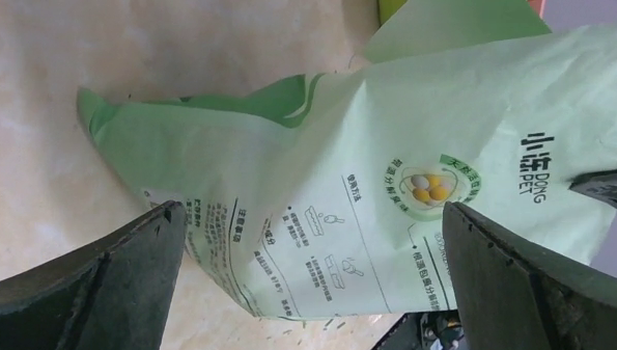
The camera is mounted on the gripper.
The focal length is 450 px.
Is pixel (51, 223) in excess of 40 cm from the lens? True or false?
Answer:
false
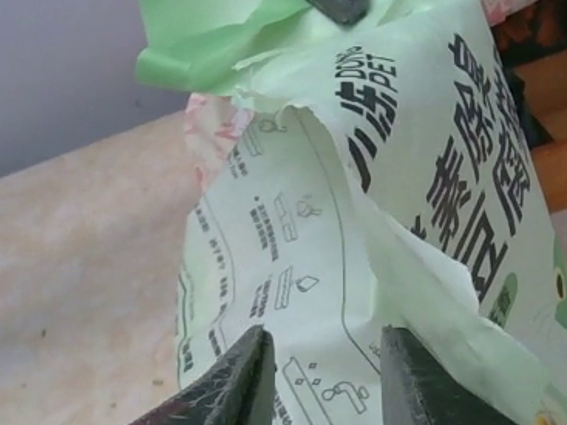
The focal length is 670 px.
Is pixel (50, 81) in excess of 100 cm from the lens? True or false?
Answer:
false
